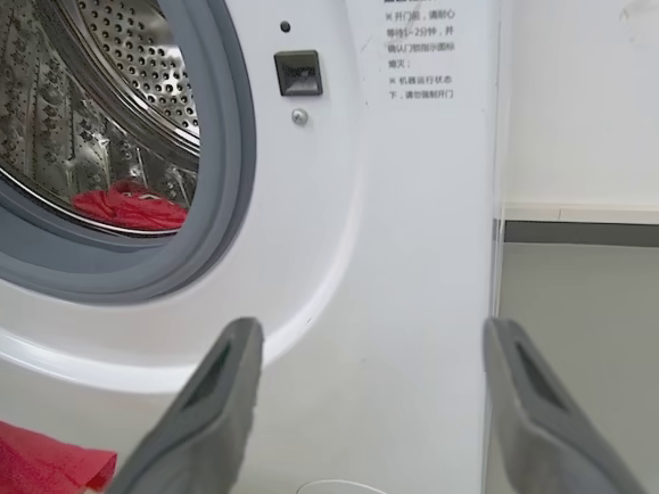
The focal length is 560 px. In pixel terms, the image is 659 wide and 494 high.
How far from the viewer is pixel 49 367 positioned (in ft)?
1.630

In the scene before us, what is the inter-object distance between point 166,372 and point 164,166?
38.4 cm

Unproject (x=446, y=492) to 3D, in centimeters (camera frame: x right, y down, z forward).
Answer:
(9.7, 20.4, 44.3)

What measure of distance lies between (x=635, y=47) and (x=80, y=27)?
73.0cm

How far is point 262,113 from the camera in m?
0.317

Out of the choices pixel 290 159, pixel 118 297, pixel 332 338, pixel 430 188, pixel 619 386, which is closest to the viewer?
pixel 430 188

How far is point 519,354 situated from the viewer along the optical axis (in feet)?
0.313

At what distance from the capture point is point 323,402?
1.354ft

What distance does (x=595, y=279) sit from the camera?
85.7cm

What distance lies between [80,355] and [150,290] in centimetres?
13.2

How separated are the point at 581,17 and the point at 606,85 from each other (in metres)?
0.102

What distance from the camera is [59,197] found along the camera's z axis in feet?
1.796

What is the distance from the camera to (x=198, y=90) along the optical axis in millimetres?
314

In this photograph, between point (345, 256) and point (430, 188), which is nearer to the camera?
point (430, 188)

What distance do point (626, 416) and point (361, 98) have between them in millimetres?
568

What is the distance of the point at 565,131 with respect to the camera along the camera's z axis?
0.839 m

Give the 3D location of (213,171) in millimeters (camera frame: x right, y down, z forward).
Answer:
(-68, -44, 341)

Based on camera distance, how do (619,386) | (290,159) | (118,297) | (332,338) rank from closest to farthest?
(290,159)
(332,338)
(118,297)
(619,386)

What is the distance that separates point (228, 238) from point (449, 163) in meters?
0.162

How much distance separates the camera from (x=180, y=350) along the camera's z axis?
0.457 metres

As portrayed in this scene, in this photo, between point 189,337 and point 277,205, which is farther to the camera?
point 189,337

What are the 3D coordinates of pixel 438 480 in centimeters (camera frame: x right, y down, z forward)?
(8.9, 19.1, 43.5)
